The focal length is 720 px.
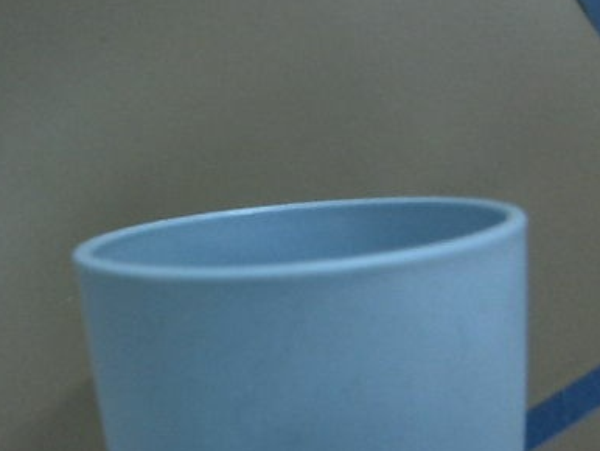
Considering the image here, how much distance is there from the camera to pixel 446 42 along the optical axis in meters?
0.220

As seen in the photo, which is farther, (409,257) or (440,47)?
(440,47)

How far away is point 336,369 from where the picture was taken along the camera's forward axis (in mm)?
105

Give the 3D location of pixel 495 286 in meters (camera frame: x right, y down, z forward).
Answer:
(0.033, 0.011, 0.125)

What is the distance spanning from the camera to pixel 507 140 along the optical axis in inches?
8.66

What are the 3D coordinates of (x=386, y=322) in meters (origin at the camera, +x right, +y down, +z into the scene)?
(0.013, 0.015, 0.109)

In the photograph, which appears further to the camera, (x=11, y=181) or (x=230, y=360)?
(x=11, y=181)

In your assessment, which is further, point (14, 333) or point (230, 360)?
point (14, 333)

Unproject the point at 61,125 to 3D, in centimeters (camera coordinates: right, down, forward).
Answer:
(-6.7, -2.8, 19.8)

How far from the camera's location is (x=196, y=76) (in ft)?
0.676

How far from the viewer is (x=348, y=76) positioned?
0.701 ft

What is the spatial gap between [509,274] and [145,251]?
0.081 metres

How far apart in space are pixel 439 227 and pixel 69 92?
0.353 feet

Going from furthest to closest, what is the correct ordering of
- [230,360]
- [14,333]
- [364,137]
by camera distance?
[364,137]
[14,333]
[230,360]

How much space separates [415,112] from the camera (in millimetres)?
216

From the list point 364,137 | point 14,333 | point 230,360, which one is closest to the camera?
point 230,360

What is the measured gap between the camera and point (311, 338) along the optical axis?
10.3 cm

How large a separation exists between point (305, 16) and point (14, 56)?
0.084 m

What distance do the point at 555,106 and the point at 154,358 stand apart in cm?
16.2

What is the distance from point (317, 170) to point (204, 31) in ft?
0.169

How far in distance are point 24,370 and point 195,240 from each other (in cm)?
6.6

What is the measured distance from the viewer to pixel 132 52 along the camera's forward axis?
0.204 meters

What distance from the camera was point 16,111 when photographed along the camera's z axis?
0.645 feet
